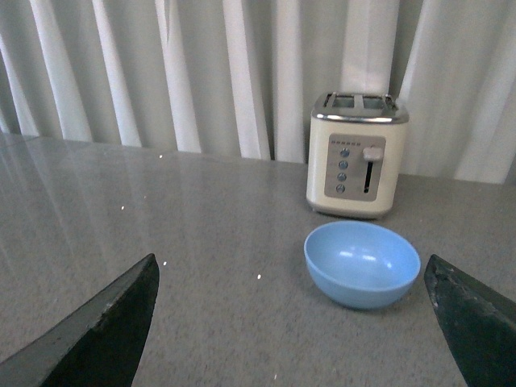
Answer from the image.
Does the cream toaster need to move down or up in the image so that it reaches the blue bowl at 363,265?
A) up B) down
B
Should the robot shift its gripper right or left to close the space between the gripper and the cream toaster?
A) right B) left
A
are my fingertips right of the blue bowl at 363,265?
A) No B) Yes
A
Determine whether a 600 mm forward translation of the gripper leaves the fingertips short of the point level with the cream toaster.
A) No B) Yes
A
